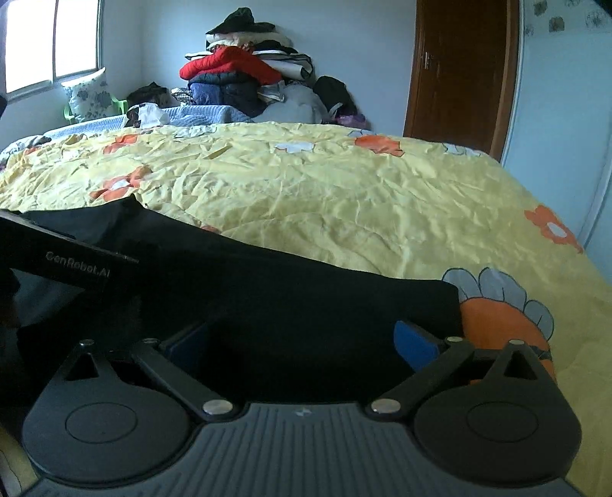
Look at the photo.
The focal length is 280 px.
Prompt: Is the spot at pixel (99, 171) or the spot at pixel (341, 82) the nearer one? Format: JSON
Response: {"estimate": "spot at pixel (99, 171)"}

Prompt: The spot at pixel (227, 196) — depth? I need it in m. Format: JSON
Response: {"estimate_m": 0.281}

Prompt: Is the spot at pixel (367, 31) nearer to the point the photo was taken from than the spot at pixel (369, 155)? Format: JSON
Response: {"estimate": false}

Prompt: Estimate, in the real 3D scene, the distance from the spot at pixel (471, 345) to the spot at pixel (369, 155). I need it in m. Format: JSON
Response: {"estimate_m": 0.364}

